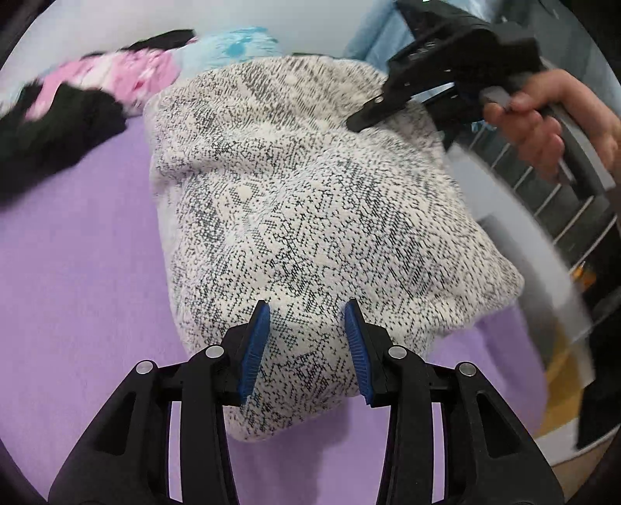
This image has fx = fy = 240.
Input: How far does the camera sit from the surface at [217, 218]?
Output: 14.3 cm
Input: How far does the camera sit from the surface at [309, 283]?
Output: 12.6 cm
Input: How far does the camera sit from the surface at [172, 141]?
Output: 15.1 cm
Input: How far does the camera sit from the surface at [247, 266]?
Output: 12.6 cm
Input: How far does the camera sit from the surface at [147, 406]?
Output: 4.8 cm
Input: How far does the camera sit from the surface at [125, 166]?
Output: 33.9 cm
